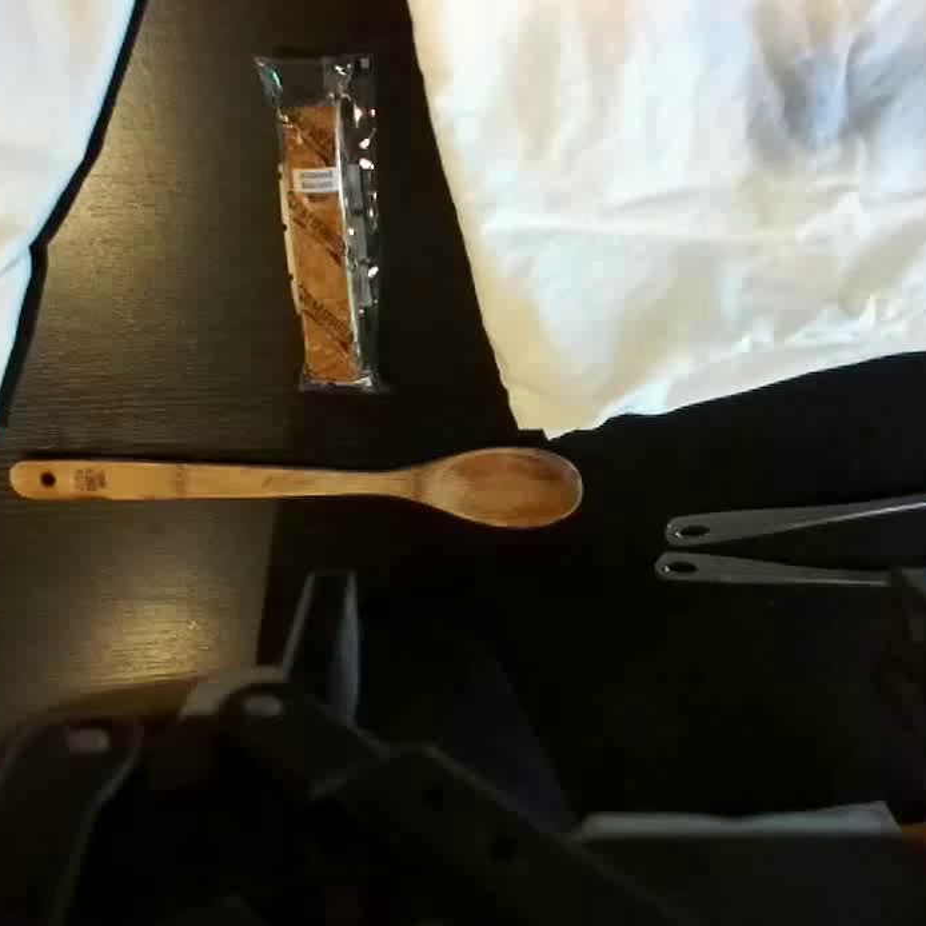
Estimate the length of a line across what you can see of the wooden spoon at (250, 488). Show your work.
Actual size ≈ 30.4 cm
Opposite edges: (14, 488), (581, 488)
Size in pixels = 581 − 14 = 567 px
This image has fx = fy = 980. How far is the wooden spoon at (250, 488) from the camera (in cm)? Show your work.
Distance = focal length × actual size ÷ size in pixels = 980 × 30.4 ÷ 567 = 52.5 cm
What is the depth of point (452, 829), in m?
0.088
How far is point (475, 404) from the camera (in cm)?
50.9
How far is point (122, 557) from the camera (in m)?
0.549
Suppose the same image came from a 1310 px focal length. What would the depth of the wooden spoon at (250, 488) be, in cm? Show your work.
Distance = focal length × actual size ÷ size in pixels = 1310 × 30.4 ÷ 567 = 70.2 cm
